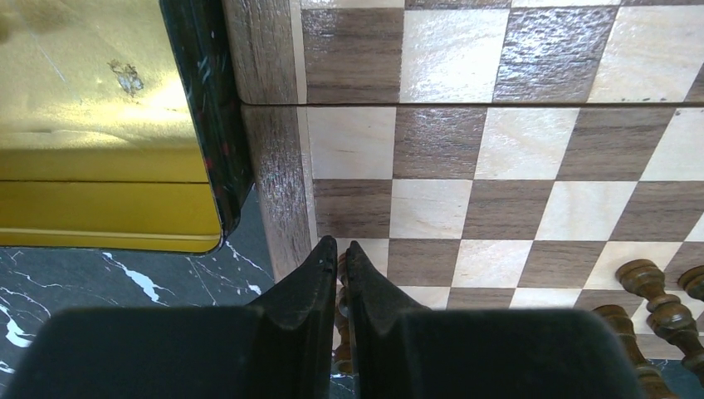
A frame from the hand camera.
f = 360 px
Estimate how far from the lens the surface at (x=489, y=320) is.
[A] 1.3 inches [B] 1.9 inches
A
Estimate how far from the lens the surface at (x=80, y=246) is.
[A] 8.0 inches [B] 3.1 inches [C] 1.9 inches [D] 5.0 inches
D
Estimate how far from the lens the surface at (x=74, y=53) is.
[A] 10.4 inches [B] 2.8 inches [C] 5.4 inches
C
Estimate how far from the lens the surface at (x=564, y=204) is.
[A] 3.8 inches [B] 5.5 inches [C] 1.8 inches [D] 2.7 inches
B
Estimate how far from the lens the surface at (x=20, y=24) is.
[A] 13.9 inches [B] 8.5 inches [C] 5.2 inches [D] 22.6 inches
C
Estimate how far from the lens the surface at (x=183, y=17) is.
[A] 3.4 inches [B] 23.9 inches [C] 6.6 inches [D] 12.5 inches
A
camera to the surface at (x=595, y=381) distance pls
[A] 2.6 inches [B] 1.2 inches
B
